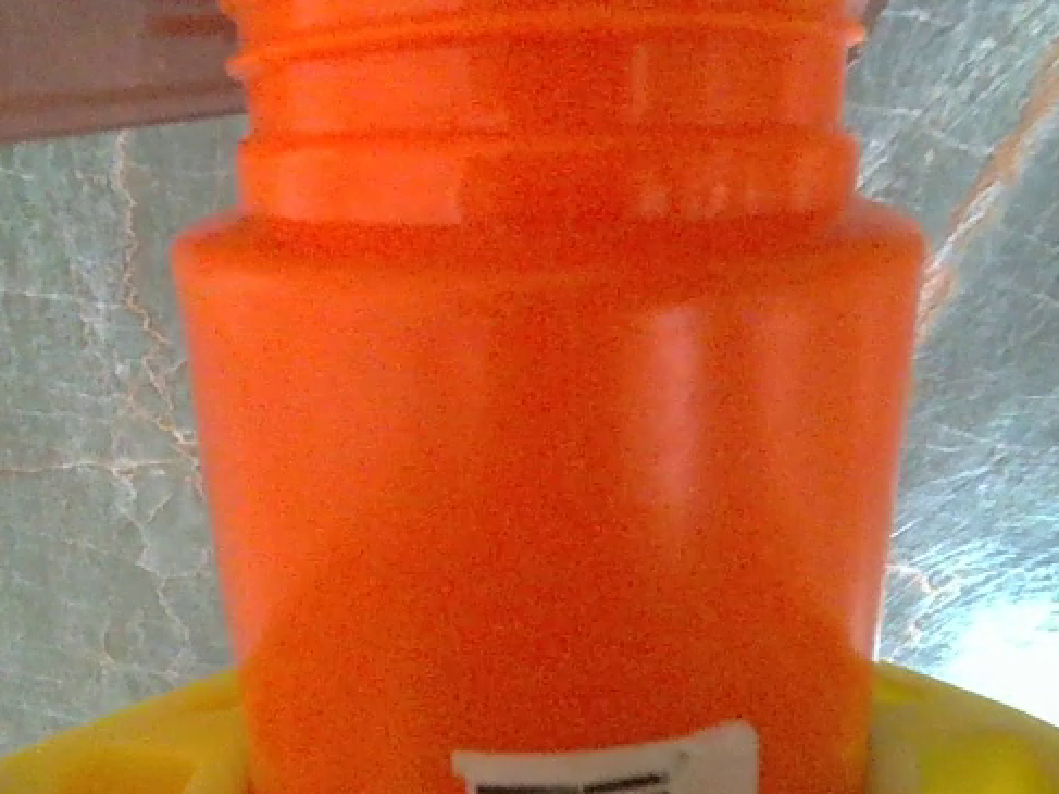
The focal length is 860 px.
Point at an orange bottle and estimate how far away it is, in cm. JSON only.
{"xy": [551, 307], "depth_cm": 4.7}
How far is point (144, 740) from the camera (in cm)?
6.9
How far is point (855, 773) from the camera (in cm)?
6.6
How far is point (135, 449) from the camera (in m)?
0.15
